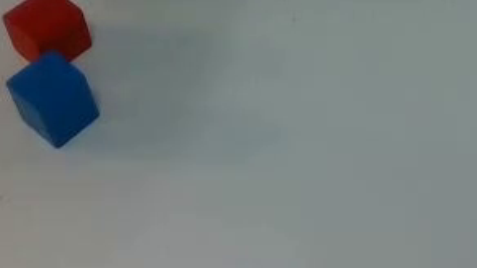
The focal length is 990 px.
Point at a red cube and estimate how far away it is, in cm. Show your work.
Location: (44, 23)
Edges: (18, 50), (79, 8)
Size in the image = sqrt((79 - 18)^2 + (50 - 8)^2) = 74 px
True size: about 3.8 cm
Distance from the camera = focal length * true size / size in the image = 990 * 3.8 / 74 = 50.8 cm
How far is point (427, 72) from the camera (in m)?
0.510
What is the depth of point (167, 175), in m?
0.474
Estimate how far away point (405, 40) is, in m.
0.526
